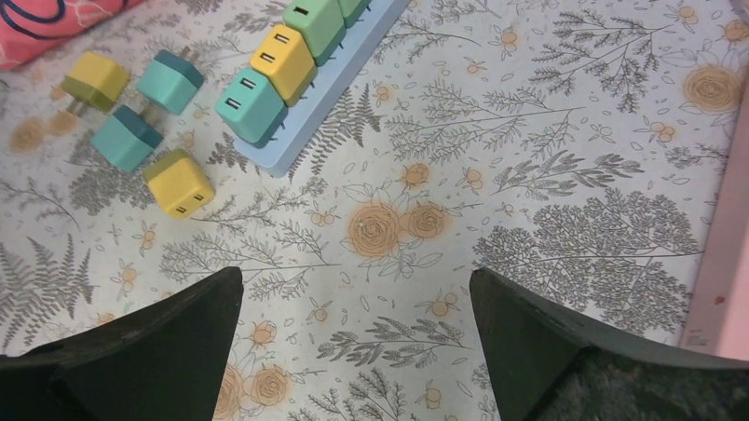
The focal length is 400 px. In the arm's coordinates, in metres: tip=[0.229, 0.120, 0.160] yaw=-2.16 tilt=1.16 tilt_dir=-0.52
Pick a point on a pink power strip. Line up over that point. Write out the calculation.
Pink power strip: pixel (717, 325)
Going straight down, the gripper lands at: (394, 309)
Offset right in the picture: about 0.192 m
Offset up in the picture: about -0.016 m
Picture right, in the arm's axes = (cos(yaw), sin(yaw)) = (cos(-2.16), sin(-2.16)) = (-0.556, -0.831)
Picture up, in the arm's axes = (-sin(yaw), cos(yaw)) = (0.831, -0.556)
Move = offset right * picture right + offset up * picture up = 0.192 * (-0.556, -0.831) + (-0.016) * (0.831, -0.556) = (-0.120, -0.151) m
Target = tip + move = (0.229, 0.120) + (-0.120, -0.151) = (0.109, -0.031) m
Distance to move = sqrt((-0.120)^2 + (-0.151)^2) = 0.193 m
Lined up already (within 0.02 m)? 0.193 >= 0.02, so no
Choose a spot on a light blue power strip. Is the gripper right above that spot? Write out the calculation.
Light blue power strip: pixel (276, 156)
Going straight down, the gripper lands at: (394, 309)
Offset right in the picture: about -0.087 m
Offset up in the picture: about 0.119 m
Picture right, in the arm's axes = (cos(yaw), sin(yaw)) = (cos(-2.16), sin(-2.16)) = (-0.556, -0.831)
Picture up, in the arm's axes = (-sin(yaw), cos(yaw)) = (0.831, -0.556)
Move = offset right * picture right + offset up * picture up = -0.087 * (-0.556, -0.831) + 0.119 * (0.831, -0.556) = (0.147, 0.006) m
Target = tip + move = (0.229, 0.120) + (0.147, 0.006) = (0.376, 0.126) m
Distance to move = sqrt(0.147^2 + 0.006^2) = 0.147 m
Lined up (within 0.02 m)? 0.147 >= 0.02, so no
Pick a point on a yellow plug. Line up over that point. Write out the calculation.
Yellow plug: pixel (280, 61)
Going straight down, the gripper lands at: (394, 309)
Offset right in the picture: about -0.068 m
Offset up in the picture: about 0.170 m
Picture right, in the arm's axes = (cos(yaw), sin(yaw)) = (cos(-2.16), sin(-2.16)) = (-0.556, -0.831)
Picture up, in the arm's axes = (-sin(yaw), cos(yaw)) = (0.831, -0.556)
Move = offset right * picture right + offset up * picture up = -0.068 * (-0.556, -0.831) + 0.170 * (0.831, -0.556) = (0.179, -0.038) m
Target = tip + move = (0.229, 0.120) + (0.179, -0.038) = (0.408, 0.082) m
Distance to move = sqrt(0.179^2 + (-0.038)^2) = 0.183 m
Lined up already (within 0.02 m)? 0.183 >= 0.02, so no
